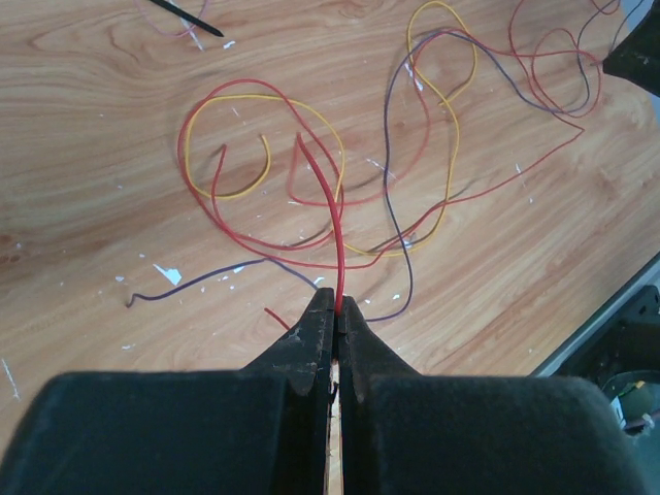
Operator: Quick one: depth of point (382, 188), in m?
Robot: Around 0.320 meters.
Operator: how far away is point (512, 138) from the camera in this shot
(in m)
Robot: Around 0.394 meters.
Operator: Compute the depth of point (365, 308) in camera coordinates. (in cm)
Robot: Around 30.6 centimeters.
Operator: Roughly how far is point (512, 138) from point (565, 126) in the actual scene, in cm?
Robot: Around 9.1 centimeters.
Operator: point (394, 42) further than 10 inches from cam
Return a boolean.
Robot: True
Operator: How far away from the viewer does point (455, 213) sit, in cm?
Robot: Around 35.3 centimeters.
